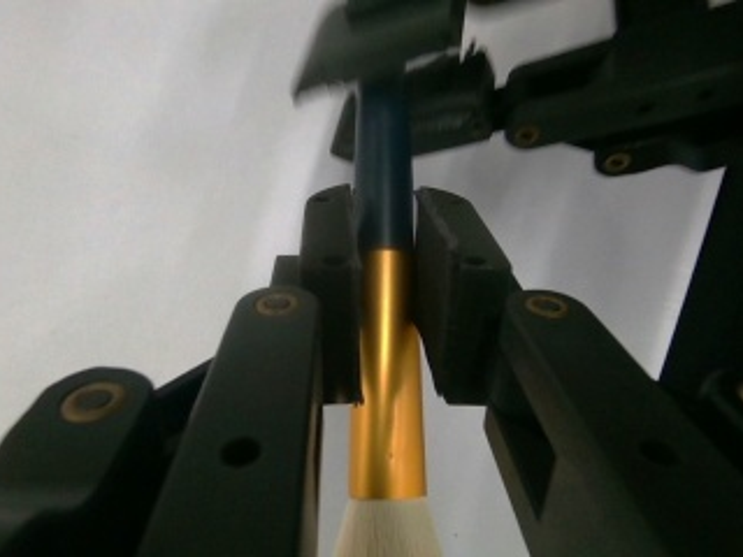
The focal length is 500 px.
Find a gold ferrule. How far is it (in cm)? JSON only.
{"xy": [386, 476], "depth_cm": 9.7}
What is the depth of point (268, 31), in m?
0.167
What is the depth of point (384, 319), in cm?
10.2
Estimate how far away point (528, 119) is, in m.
0.119
